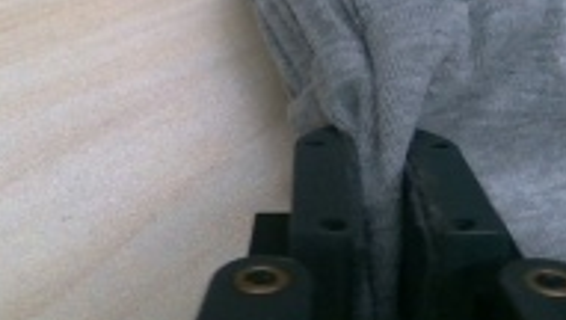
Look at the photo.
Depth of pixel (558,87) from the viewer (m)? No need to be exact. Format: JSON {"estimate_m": 0.12}
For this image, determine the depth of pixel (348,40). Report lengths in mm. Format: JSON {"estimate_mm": 111}
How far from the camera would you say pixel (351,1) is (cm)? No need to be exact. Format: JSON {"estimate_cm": 12}
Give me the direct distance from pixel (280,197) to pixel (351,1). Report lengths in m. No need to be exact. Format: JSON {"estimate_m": 0.04}
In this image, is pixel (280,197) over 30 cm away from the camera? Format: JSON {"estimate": false}
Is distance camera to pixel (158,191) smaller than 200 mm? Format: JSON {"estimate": true}
